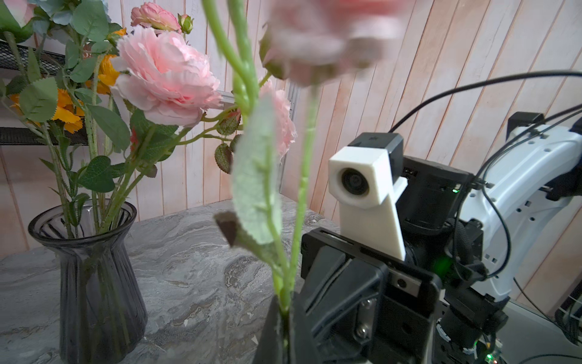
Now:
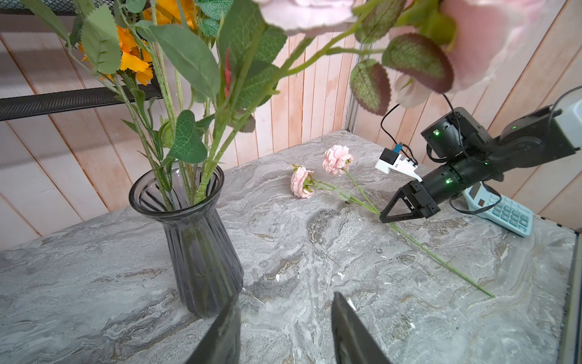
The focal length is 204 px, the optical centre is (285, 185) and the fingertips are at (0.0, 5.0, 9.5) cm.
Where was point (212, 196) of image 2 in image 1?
[120, 228]
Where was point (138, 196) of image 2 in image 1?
[39, 228]
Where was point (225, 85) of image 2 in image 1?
[135, 144]
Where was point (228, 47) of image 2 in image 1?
[138, 124]
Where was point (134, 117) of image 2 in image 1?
[53, 158]
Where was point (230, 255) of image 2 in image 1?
[135, 301]
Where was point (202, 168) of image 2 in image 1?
[110, 201]
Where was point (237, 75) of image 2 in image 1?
[143, 140]
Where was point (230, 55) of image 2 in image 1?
[138, 128]
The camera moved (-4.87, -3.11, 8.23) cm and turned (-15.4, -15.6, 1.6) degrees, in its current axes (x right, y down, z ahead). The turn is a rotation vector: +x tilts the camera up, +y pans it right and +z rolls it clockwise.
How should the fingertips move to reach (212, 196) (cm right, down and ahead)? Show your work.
In image 1: (120, 228)
Lens distortion: small, but non-square pixels can throw off triangulation
Depth ≈ 21.2 cm
Right of the camera = (x − centre x) × depth / focal length = (212 − 285) × 21.2 / 204 = -7.6 cm
Down from the camera = (y − centre y) × depth / focal length = (196 − 185) × 21.2 / 204 = 1.1 cm
From the fingertips = (right, down, depth) − fingertips = (-7.6, 1.1, 21.2) − (0.0, 5.0, 9.5) = (-7.6, -3.9, 11.7) cm
If I closed now, would that point be between the fingertips? no
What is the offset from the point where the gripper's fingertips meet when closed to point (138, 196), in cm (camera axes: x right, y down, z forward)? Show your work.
In image 1: (39, 228)
Lens distortion: small, but non-square pixels can throw off triangulation
Depth ≈ 21.5 cm
Right of the camera ≈ -15.5 cm
Down from the camera ≈ 1.0 cm
From the fingertips = (right, down, depth) − fingertips = (-15.5, 1.0, 21.5) − (0.0, 5.0, 9.5) = (-15.5, -4.0, 12.0) cm
If I closed now, would that point be between the fingertips? no
